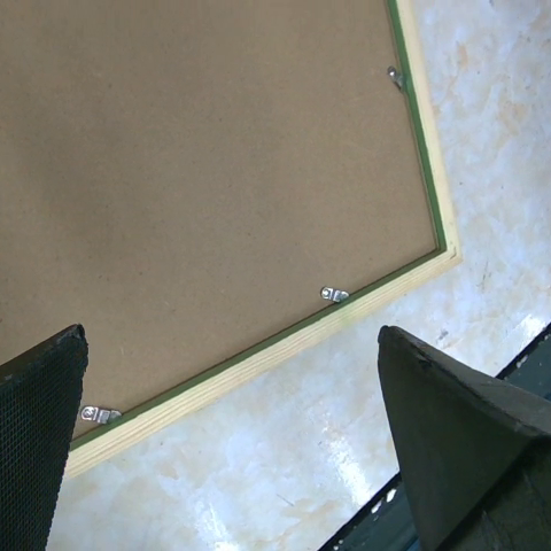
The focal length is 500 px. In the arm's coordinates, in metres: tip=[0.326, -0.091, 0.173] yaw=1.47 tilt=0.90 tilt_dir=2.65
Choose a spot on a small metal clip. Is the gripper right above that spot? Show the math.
Small metal clip: pixel (94, 413)
Going straight down, the gripper lands at: (119, 293)
Error right in the image ~ -0.016 m
Error up in the image ~ -0.069 m
Image right, in the arm's axes = (cos(yaw), sin(yaw)) = (cos(1.47), sin(1.47)) = (0.101, 0.995)
Image up, in the arm's axes = (-sin(yaw), cos(yaw)) = (-0.995, 0.101)
Move = error right * image right + error up * image up = -0.016 * (0.101, 0.995) + (-0.069) * (-0.995, 0.101) = (0.067, -0.023) m
New position = tip + move = (0.326, -0.091) + (0.067, -0.023) = (0.393, -0.114) m
Length of the move = sqrt(0.067**2 + (-0.023)**2) = 0.071 m
Lined up (within 0.02 m)? 0.071 >= 0.02, so no
